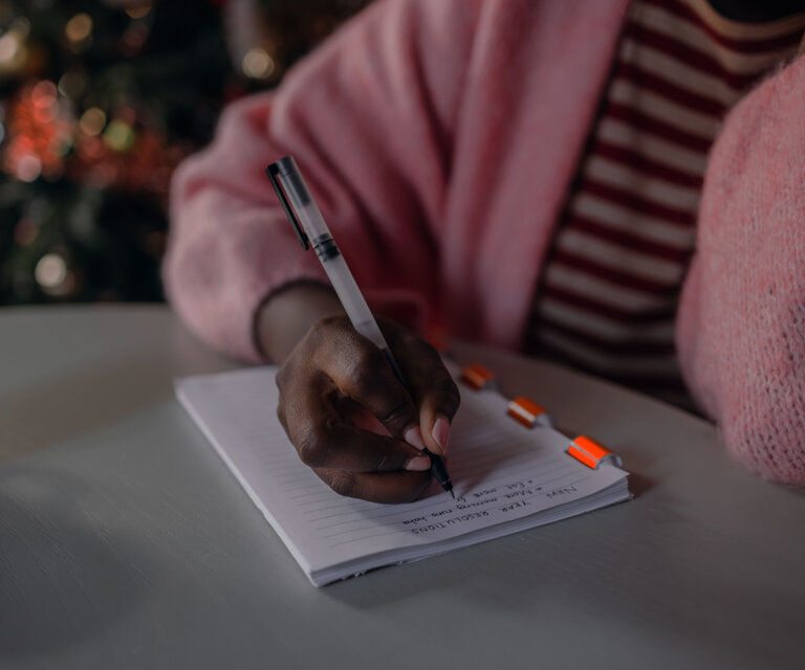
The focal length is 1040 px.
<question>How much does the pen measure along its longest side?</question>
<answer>5.6 inches end to end.</answer>
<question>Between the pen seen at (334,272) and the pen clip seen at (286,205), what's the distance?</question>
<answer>Roughly 1.2 inches in a straight line.</answer>
